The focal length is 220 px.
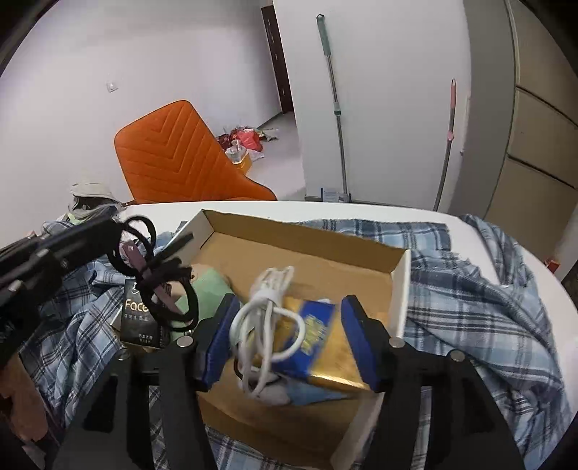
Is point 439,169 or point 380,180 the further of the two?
point 380,180

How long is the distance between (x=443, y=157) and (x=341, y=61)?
0.727m

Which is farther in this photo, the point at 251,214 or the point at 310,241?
the point at 251,214

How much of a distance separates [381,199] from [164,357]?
140.9cm

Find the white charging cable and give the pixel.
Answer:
[270, 317]

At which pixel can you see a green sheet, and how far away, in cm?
(210, 289), 18.9 cm

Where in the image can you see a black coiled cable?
(158, 277)

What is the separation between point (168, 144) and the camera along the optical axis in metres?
0.689

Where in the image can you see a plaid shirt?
[487,289]

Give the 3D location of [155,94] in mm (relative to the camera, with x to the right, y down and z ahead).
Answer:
(-1160, -1284, 1367)

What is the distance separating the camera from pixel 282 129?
288.4 centimetres

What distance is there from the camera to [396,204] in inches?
49.82

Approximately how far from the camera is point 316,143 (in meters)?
1.189

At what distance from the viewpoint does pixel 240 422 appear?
5.19 inches

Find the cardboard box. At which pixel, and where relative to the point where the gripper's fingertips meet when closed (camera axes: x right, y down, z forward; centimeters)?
(399, 299), offset (8.5, 0.8, 2.3)

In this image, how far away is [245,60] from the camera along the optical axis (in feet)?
7.661

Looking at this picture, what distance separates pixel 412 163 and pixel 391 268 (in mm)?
1131

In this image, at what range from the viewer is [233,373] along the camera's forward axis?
0.163 metres

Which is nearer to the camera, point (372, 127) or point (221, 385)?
point (221, 385)

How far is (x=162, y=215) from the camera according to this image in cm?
37.0

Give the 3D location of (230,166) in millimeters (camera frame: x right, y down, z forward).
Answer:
(-233, -306, 845)

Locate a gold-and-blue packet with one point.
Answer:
(324, 339)

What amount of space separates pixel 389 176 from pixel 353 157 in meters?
0.241
